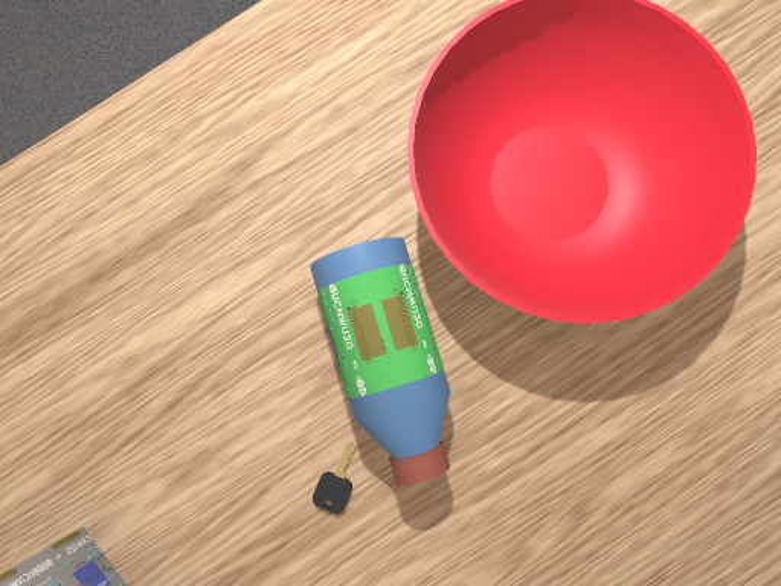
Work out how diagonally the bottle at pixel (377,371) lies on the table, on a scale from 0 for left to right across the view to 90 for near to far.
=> about 73°
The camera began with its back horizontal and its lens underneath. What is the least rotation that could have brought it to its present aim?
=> about 5°
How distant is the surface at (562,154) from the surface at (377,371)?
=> about 17.4 centimeters
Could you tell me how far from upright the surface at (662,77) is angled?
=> about 29°
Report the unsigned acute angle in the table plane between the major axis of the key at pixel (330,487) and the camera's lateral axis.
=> about 68°
